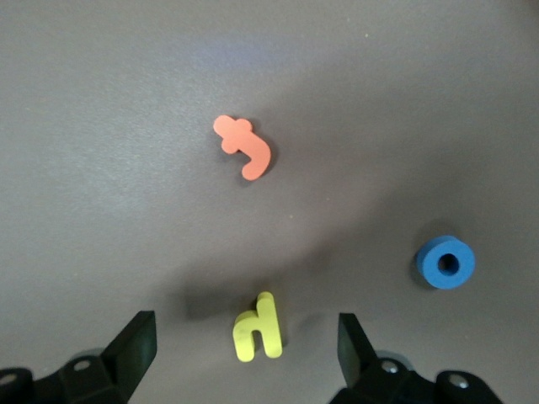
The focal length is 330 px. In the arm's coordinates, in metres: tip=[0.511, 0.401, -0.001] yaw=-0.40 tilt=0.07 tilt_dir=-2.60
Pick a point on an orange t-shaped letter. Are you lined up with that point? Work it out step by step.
Orange t-shaped letter: pixel (237, 134)
Where the gripper would land: (250, 321)
Error right in the image ≈ -0.004 m
Error up in the image ≈ 0.092 m
Image right, in the arm's axes = (cos(yaw), sin(yaw)) = (cos(-0.40), sin(-0.40)) = (0.921, -0.389)
Image up, in the arm's axes = (-sin(yaw), cos(yaw)) = (0.389, 0.921)
Move = error right * image right + error up * image up = -0.004 * (0.921, -0.389) + 0.092 * (0.389, 0.921) = (0.032, 0.086) m
Goal = tip + move = (0.511, 0.401) + (0.032, 0.086) = (0.543, 0.487) m
Length of the move = sqrt(0.032^2 + 0.086^2) = 0.092 m
Lined up (within 0.02 m)? 0.092 >= 0.02, so no
